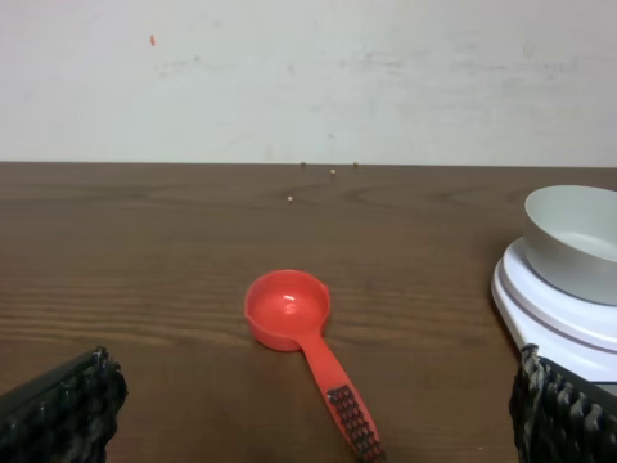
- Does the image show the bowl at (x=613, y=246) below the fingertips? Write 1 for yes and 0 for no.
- 0
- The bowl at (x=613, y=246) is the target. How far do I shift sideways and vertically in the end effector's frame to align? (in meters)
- right by 0.255 m, down by 0.097 m
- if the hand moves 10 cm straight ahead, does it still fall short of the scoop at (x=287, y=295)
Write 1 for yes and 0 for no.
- 1
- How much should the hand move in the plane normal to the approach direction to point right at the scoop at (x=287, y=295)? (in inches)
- left by 1.1 in, down by 4.9 in
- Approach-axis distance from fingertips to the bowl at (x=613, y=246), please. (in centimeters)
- 24.7 cm
